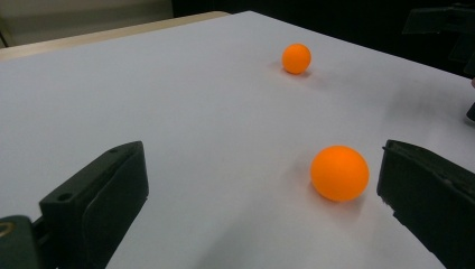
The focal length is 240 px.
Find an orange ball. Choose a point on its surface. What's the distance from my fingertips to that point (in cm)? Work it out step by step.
Where the fingertips would meet: pixel (258, 150), depth ~ 11.4 cm
Orange ball: pixel (338, 169), depth ~ 16.5 cm
Forward = object depth - fingertip depth = 16.5 - 11.4 = 5.1 cm
Right of the fingertips ~ 5.9 cm
Down from the fingertips ~ 1.6 cm
Total distance = sqrt(forward**2 + right**2 + down**2) = sqrt(5.1**2 + 5.9**2 + 1.6**2) = 8.0 cm
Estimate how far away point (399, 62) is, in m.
0.415
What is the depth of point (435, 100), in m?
0.324
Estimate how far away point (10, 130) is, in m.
0.209
